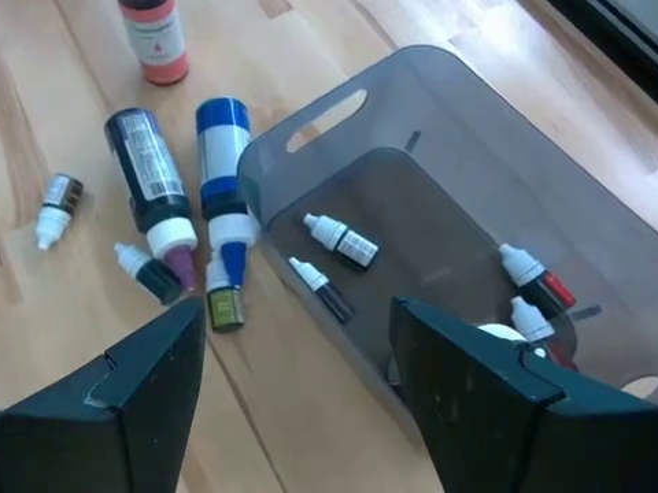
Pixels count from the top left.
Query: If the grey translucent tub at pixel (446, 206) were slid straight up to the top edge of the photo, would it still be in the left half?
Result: no
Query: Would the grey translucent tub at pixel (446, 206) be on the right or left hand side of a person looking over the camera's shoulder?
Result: right
